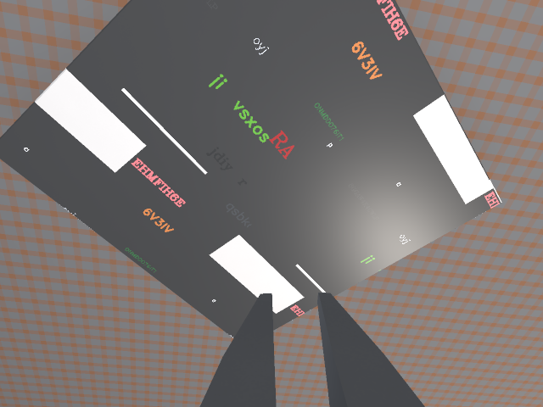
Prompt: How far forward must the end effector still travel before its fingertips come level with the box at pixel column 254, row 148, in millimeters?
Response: 117 millimeters

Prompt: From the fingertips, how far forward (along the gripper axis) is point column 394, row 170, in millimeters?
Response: 118 millimeters

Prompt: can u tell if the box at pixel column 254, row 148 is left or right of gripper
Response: left

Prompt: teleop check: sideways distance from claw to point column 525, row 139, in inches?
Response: right: 7.1 inches

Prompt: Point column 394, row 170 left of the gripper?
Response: no

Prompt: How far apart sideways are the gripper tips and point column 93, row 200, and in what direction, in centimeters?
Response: left: 12.2 centimeters

